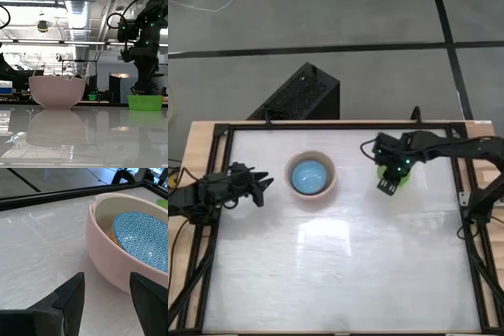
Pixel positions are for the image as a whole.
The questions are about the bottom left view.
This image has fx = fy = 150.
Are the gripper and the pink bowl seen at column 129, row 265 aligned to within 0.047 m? Yes.
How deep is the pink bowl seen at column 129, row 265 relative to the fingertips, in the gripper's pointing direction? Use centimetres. Around 4.2 cm forward.
